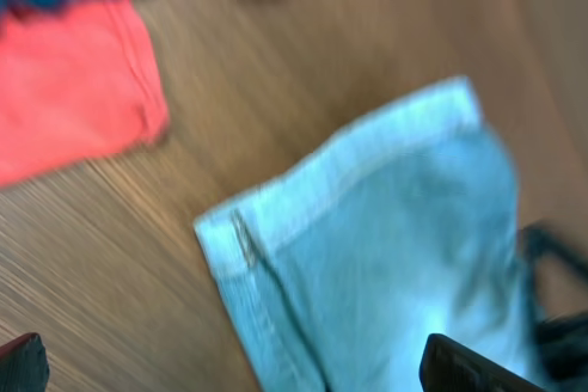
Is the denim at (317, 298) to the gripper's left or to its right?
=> Right!
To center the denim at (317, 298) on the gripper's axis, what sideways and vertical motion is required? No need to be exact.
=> You'd move 5 centimetres to the right and 8 centimetres down.
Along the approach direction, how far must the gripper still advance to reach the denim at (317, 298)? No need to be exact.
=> 13 centimetres or so.
